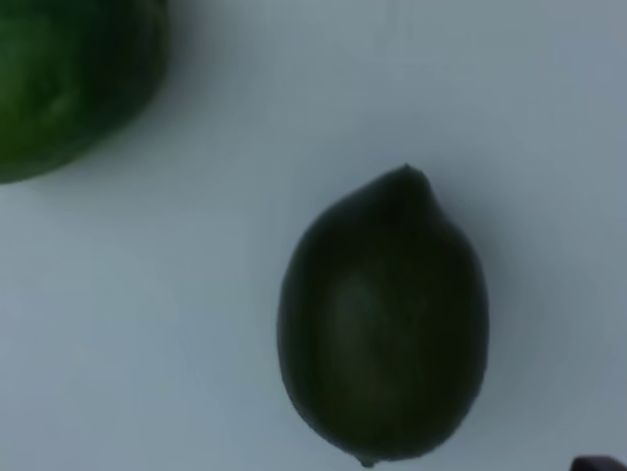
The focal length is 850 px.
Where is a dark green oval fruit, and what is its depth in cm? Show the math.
Pixel: (384, 318)
Opposite edges: (314, 222), (453, 432)
Size in the image = √((453 - 314)² + (432 - 222)²) = 252 px
True size ≈ 6.8 cm
Distance from the camera = focal length × true size / size in the image = 850 × 6.8 / 252 = 22.9 cm
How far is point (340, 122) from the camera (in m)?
0.264
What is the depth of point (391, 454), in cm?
22.6
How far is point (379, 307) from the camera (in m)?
0.215
